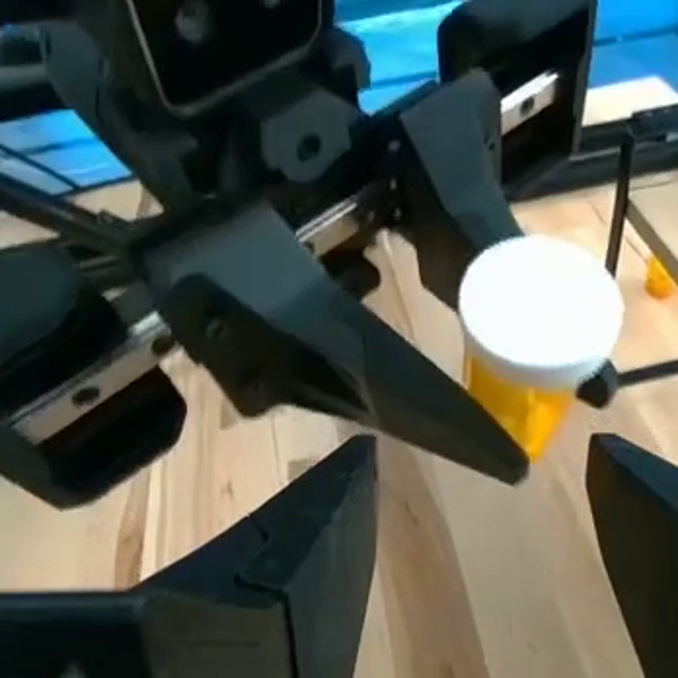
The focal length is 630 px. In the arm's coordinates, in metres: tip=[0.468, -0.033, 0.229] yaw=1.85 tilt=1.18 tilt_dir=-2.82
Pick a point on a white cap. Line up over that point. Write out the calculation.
White cap: pixel (538, 312)
Going straight down, the gripper lands: below the picture
Gap right in the picture ≈ 0.010 m
Gap up in the picture ≈ 0.017 m
Picture right, in the arm's axes = (cos(yaw), sin(yaw)) = (cos(1.85), sin(1.85)) = (-0.276, 0.961)
Picture up, in the arm's axes = (-sin(yaw), cos(yaw)) = (-0.961, -0.276)
Move = gap right · picture right + gap up · picture up = 0.010 · (-0.276, 0.961) + 0.017 · (-0.961, -0.276) = (-0.019, 0.005) m
Goal = tip + move = (0.468, -0.033) + (-0.019, 0.005) = (0.449, -0.028) m
Length of the move = √((-0.019)² + 0.005²) = 0.01965 m
Lined up already (within 0.02 m)? 0.01965 < 0.02, so yes
